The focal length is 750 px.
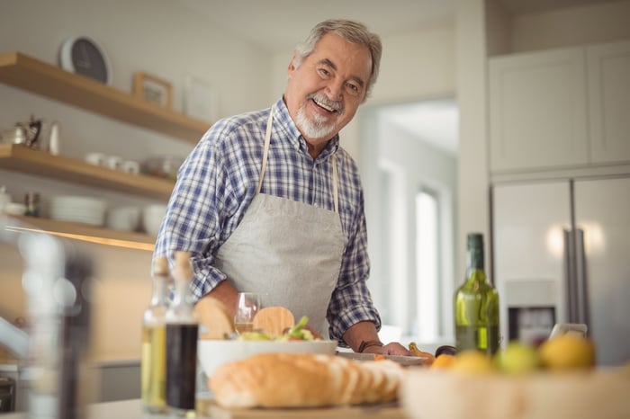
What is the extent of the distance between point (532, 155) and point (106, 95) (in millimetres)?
2327

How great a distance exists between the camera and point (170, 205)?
1.77 metres

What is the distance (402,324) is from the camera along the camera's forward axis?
670 cm

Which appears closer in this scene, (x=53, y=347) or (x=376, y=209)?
(x=53, y=347)

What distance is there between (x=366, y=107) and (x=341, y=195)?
319cm

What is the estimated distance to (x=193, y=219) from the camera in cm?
175

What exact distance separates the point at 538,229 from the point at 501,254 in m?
0.25

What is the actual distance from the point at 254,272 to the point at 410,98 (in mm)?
3424

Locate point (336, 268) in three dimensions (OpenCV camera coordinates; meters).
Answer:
(0.06, 0.15, 1.98)

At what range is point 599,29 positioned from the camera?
4.61m

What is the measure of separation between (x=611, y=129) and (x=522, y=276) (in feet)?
3.07

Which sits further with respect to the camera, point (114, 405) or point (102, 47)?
point (102, 47)

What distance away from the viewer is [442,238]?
8.11 m

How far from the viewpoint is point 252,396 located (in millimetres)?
905

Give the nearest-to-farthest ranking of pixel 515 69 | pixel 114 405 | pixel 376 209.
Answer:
pixel 114 405 < pixel 515 69 < pixel 376 209

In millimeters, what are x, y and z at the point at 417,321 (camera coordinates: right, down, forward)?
(984, 1079, 7262)

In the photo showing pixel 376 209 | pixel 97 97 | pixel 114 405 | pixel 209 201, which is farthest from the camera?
pixel 376 209

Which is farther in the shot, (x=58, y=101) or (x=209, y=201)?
(x=58, y=101)

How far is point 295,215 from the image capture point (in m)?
1.92

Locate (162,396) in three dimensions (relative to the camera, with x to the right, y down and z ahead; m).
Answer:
(-0.19, 0.24, 0.96)

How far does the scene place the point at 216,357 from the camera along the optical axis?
1124mm

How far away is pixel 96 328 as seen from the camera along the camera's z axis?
2.71 feet

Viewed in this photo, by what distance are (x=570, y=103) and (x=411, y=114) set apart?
8.76 feet
